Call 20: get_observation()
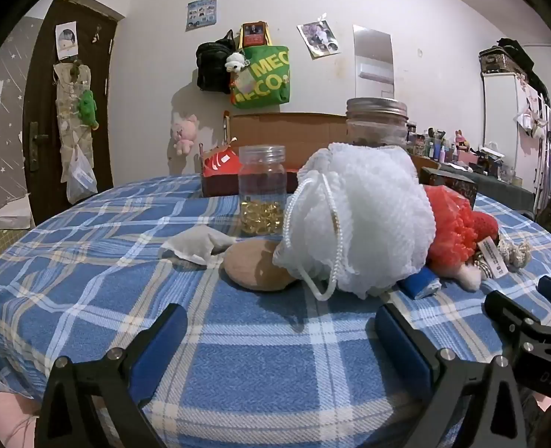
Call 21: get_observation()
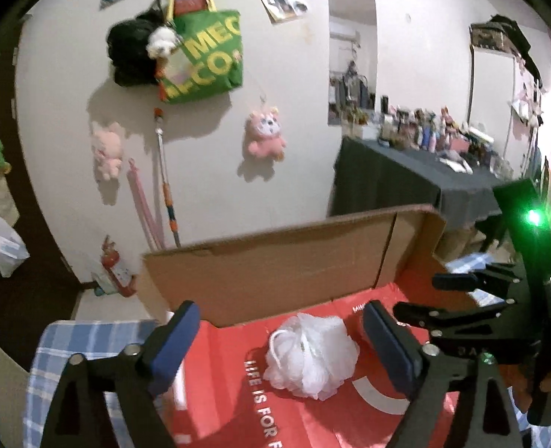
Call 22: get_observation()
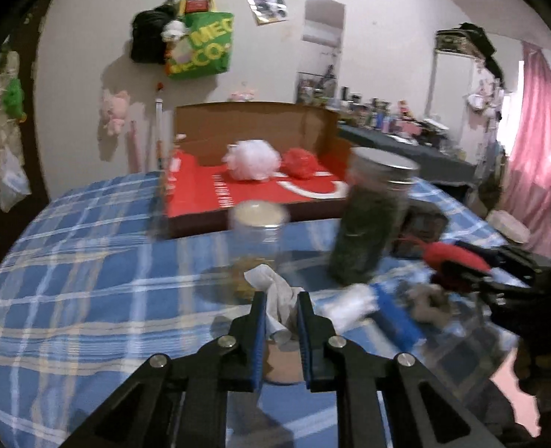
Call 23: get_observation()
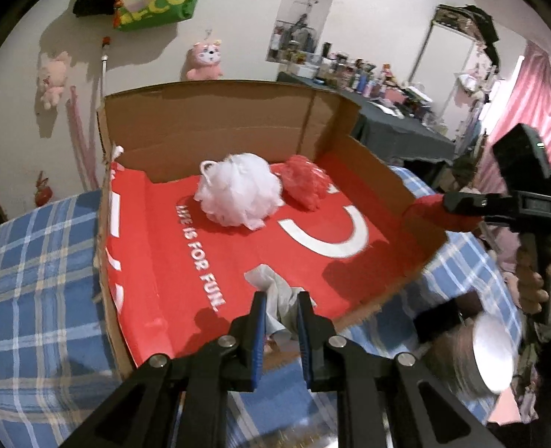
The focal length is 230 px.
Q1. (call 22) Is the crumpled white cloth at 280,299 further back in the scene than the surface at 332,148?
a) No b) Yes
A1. a) No

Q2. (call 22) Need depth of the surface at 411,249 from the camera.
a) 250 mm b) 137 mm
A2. a) 250 mm

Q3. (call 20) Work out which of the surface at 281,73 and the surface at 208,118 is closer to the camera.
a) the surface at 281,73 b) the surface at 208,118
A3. a) the surface at 281,73

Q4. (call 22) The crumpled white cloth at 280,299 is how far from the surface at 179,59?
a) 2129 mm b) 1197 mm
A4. b) 1197 mm

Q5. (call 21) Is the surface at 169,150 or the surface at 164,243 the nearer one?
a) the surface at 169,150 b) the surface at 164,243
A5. a) the surface at 169,150

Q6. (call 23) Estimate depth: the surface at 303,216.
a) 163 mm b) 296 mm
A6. b) 296 mm

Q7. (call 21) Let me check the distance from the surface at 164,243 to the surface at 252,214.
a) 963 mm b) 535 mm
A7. b) 535 mm

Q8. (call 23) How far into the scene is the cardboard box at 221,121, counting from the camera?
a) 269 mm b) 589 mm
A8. a) 269 mm

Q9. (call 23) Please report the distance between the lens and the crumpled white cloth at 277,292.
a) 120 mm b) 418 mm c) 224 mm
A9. a) 120 mm

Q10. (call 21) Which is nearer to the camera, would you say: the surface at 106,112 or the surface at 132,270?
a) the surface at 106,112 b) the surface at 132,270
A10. a) the surface at 106,112

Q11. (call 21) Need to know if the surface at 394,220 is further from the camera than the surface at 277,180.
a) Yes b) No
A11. b) No

